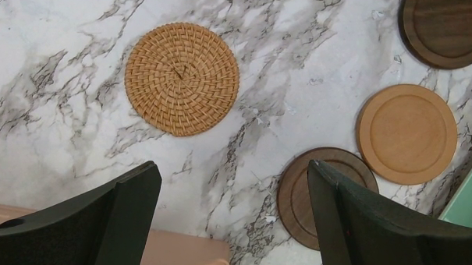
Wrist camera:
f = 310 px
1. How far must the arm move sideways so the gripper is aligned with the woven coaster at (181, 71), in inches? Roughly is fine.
left: 2 inches
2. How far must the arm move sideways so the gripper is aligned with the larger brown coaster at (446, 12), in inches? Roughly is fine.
right: 8 inches
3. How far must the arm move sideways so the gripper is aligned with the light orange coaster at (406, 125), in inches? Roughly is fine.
right: 6 inches
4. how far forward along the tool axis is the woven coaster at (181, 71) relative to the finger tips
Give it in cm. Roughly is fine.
roughly 13 centimetres
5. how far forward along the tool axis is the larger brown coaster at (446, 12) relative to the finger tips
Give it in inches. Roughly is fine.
roughly 7 inches
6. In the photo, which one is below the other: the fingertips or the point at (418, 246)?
the point at (418, 246)
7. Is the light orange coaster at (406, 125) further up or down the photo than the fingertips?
up
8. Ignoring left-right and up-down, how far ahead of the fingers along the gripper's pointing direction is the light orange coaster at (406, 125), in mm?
roughly 93 millimetres
